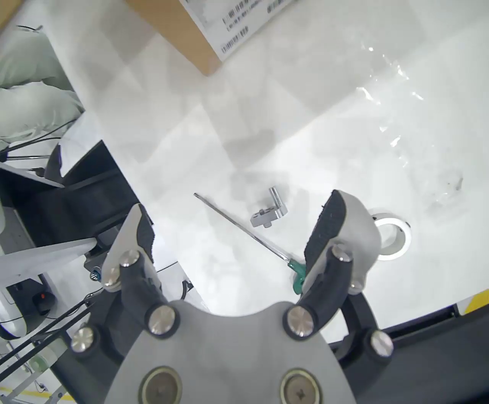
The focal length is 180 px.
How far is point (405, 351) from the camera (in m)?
0.39
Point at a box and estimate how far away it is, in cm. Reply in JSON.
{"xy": [206, 31], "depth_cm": 14.8}
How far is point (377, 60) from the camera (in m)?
0.17
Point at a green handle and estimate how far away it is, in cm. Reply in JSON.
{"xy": [299, 268], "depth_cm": 22.0}
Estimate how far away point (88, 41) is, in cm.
24.3
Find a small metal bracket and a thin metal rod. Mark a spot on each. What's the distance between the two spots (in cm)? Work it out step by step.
Small metal bracket: pixel (265, 216), depth ≈ 21.1 cm
Thin metal rod: pixel (265, 244), depth ≈ 23.6 cm
Offset across the image ≈ 3.9 cm
Depth offset = 23.6 - 21.1 = 2.5 cm
Distance = sqrt(offset across the image^2 + depth offset^2) = sqrt(3.9^2 + 2.5^2) = 4.6 cm
